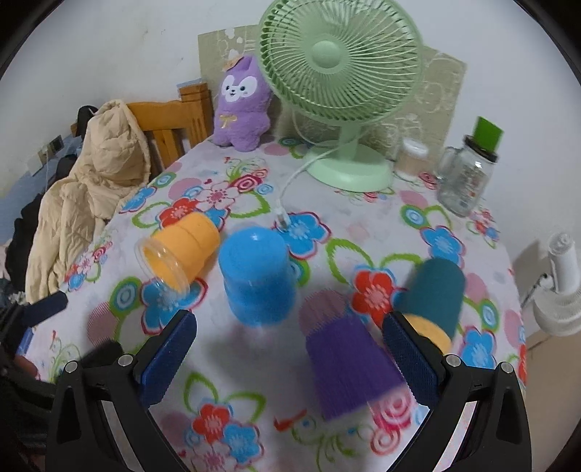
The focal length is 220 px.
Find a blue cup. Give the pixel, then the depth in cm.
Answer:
(256, 276), 14.5 cm

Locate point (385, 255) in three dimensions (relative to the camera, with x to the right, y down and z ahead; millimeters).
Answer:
(117, 7, 250)

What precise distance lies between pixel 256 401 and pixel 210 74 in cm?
58.8

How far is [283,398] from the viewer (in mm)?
154

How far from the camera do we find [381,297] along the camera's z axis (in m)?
0.21

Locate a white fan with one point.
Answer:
[559, 291]

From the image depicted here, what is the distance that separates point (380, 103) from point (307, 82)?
0.285 ft

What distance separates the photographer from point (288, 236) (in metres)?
0.27

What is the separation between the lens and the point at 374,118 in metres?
0.22

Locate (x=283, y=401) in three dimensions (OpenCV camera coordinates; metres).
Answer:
(-0.004, 0.124, 0.153)

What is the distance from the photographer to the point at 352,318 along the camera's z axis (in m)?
0.15

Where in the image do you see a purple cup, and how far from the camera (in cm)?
(349, 367), 12.5 cm

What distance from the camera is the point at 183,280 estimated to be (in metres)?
0.18

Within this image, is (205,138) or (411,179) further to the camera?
(205,138)

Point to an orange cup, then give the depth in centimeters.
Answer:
[182, 251], 18.4 centimeters

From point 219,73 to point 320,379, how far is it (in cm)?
56.3

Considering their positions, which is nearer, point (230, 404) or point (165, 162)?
point (230, 404)

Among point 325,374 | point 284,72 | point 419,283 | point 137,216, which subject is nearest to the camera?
point 325,374

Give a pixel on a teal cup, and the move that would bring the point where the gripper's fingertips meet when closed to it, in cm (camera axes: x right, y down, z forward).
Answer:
(436, 298), offset (12.5, 0.5, 2.8)

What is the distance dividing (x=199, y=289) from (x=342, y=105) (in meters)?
0.26

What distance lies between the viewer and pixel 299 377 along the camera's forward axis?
0.17 m

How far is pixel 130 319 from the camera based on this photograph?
0.19 m
